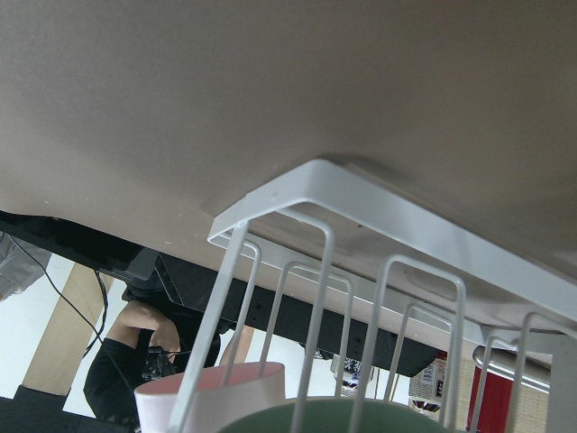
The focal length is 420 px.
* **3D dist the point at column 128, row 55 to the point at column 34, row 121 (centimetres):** 9.4
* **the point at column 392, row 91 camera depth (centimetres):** 9.1
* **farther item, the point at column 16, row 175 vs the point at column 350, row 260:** point at column 16, row 175
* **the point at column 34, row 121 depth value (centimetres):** 17.6
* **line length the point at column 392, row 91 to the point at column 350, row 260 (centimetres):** 15.9
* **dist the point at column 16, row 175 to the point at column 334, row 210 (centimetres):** 25.9
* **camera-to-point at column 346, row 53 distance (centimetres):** 8.5
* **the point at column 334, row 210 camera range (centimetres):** 12.5
